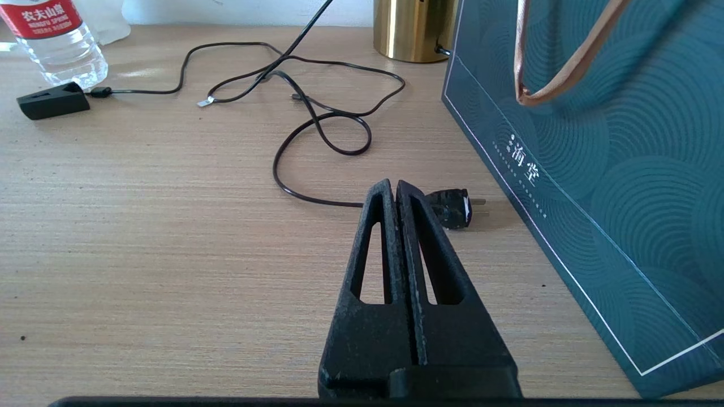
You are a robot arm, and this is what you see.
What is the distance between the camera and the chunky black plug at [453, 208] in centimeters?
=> 28.1 cm
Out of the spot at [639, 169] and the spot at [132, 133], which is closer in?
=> The spot at [639, 169]
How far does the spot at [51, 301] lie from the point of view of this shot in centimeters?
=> 24.9 cm
